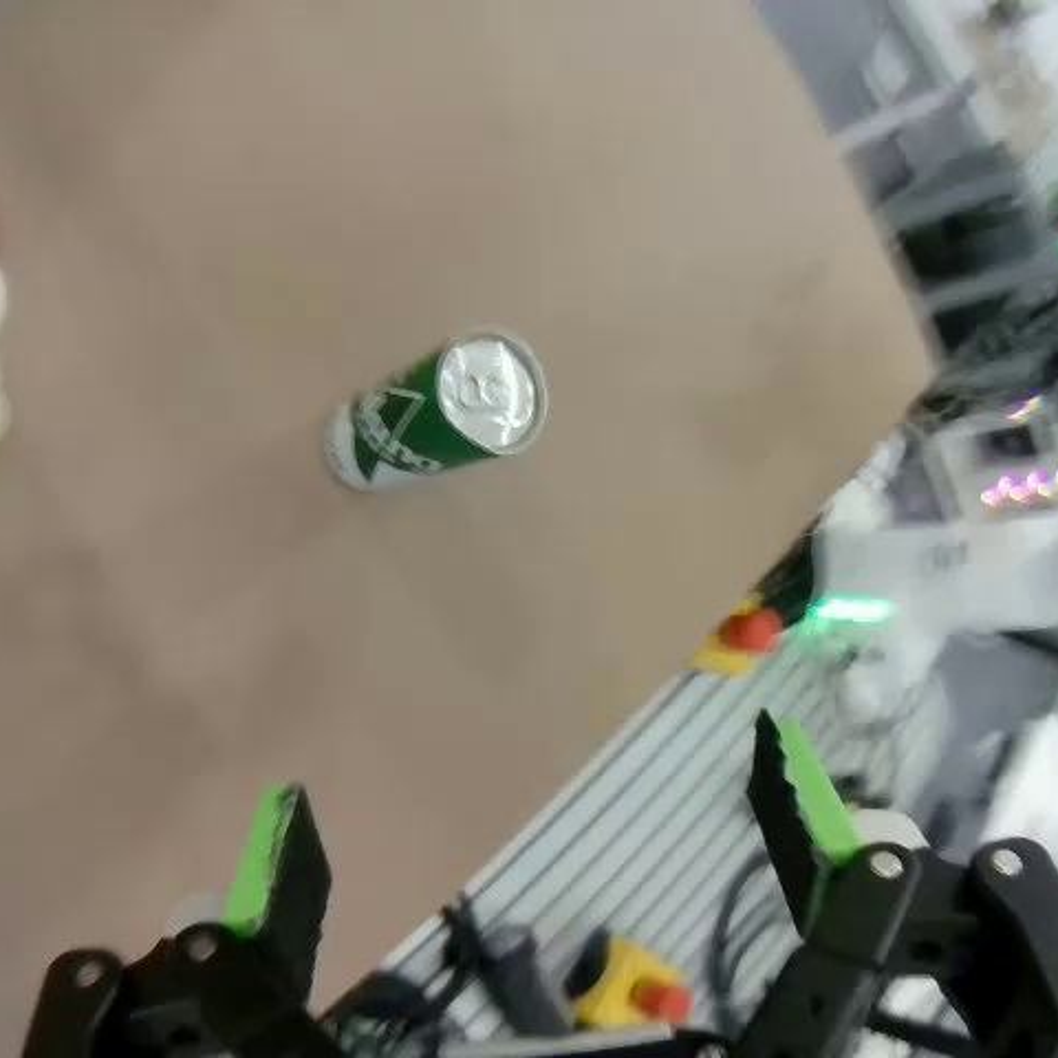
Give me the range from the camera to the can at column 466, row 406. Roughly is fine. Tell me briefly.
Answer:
Depth: 31 centimetres.
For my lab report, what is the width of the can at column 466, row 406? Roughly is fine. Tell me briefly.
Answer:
Probably around 5 centimetres.
